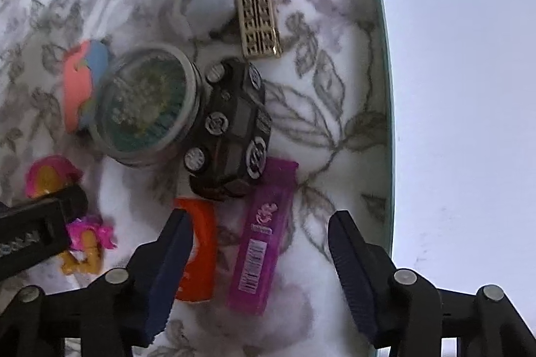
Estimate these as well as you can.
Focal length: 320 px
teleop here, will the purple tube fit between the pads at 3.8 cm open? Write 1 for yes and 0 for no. 1
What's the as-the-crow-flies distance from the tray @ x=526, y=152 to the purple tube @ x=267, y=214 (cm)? Approximately 15.0 cm.
